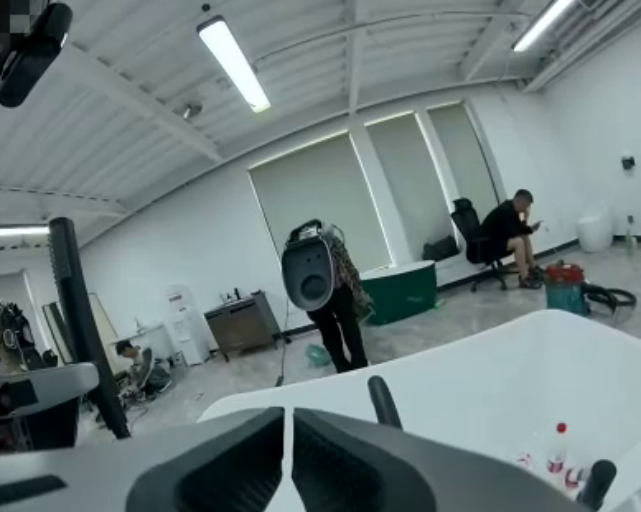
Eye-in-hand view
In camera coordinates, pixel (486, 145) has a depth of 310 cm.
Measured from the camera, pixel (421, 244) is 334 cm away.
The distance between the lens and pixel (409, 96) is 320 cm.
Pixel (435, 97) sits 317 cm from the camera.
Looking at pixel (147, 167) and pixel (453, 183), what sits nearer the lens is pixel (147, 167).
